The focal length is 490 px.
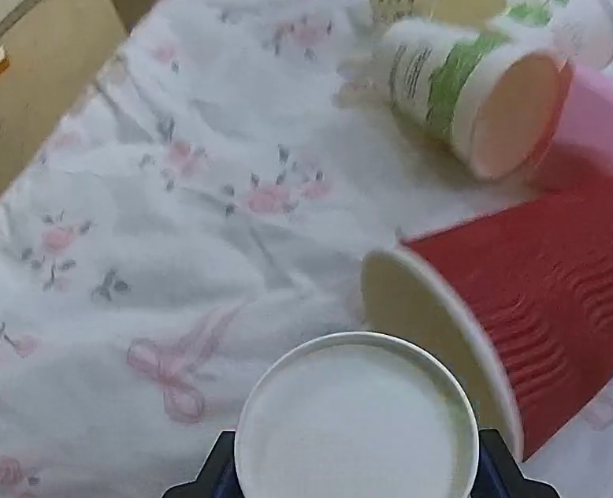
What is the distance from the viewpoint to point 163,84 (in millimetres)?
314

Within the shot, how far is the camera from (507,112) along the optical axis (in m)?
0.195

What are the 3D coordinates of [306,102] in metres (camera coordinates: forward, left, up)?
(0.288, 0.002, 0.090)

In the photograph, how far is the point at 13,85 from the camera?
4.892 feet

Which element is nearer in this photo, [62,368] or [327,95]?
[62,368]

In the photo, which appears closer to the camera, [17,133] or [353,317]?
[353,317]

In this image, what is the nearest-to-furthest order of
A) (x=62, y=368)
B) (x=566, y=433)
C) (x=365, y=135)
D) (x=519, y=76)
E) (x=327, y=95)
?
(x=566, y=433), (x=519, y=76), (x=62, y=368), (x=365, y=135), (x=327, y=95)

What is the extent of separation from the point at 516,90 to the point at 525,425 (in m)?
0.144

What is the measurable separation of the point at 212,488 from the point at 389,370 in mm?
49

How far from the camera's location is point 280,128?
0.913 ft

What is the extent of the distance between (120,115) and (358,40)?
0.169 metres

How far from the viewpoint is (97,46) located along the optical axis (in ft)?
4.785

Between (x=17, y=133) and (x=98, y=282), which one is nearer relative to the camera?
(x=98, y=282)

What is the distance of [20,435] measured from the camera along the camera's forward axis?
18.8 centimetres

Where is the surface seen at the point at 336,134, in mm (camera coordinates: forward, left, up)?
(268, -16, 65)

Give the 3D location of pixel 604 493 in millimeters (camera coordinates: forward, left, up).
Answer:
(143, -114, -92)

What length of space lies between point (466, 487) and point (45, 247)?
25.3cm

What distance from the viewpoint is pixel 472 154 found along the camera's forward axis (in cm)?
21.3

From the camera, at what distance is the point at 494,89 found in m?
0.188

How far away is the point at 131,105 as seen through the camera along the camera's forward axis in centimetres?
30.7

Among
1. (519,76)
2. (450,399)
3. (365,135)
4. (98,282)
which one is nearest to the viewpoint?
(450,399)

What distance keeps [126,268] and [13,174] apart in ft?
3.923
